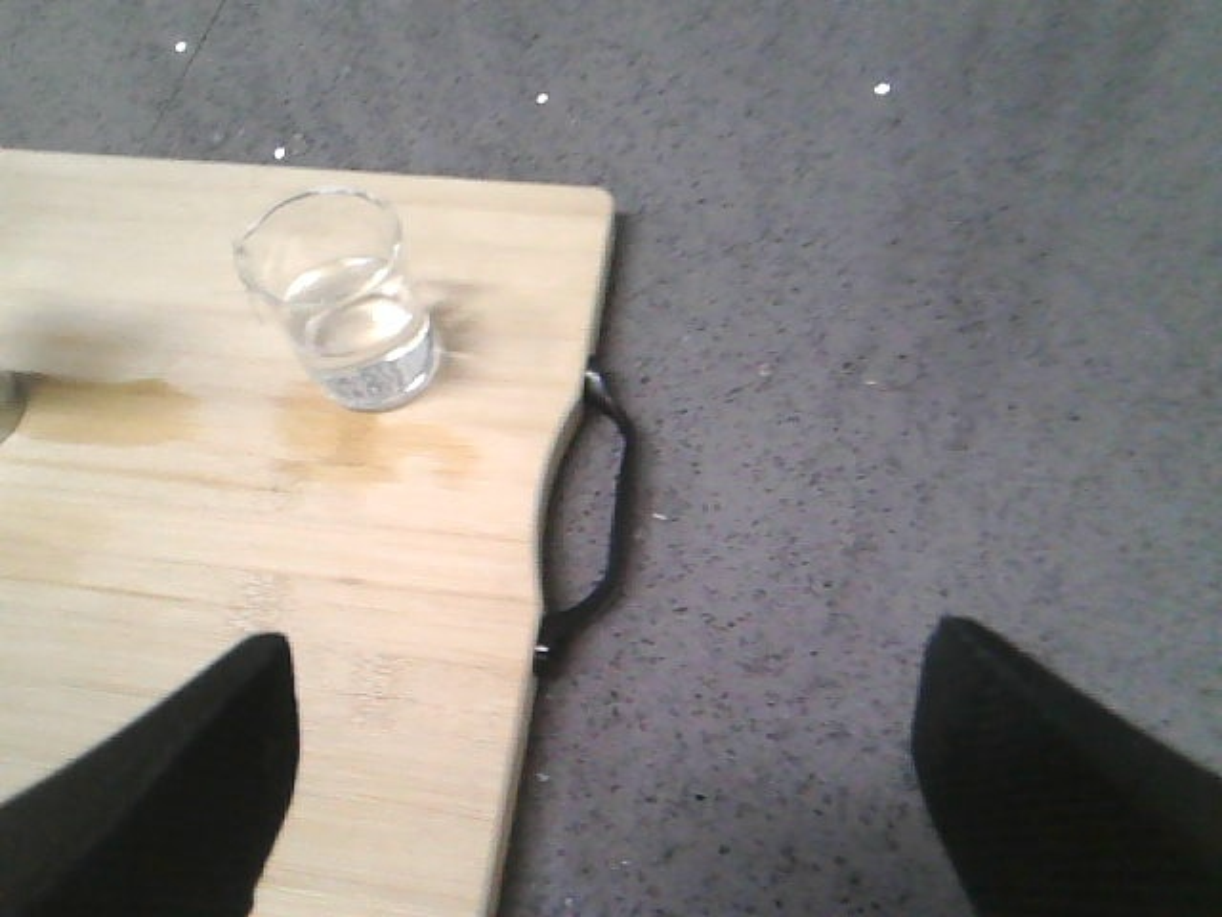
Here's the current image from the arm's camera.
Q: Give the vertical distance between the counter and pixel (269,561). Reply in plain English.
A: Its height is 1.8 centimeters.
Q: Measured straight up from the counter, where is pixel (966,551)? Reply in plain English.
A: It's 0.0 centimeters up.
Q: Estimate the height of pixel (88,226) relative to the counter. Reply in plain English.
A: It's 1.8 centimeters up.
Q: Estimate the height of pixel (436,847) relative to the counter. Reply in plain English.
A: Its height is 1.9 centimeters.
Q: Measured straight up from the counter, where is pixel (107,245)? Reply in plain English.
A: Its height is 1.7 centimeters.
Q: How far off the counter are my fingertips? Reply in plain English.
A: The drop is 16.2 centimeters.
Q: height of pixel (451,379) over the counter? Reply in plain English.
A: Its height is 1.8 centimeters.
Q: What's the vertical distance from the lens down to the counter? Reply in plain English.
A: It's 27.8 centimeters up.
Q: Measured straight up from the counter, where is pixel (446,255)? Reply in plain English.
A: It's 1.8 centimeters up.
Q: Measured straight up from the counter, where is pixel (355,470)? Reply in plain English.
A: It's 1.8 centimeters up.
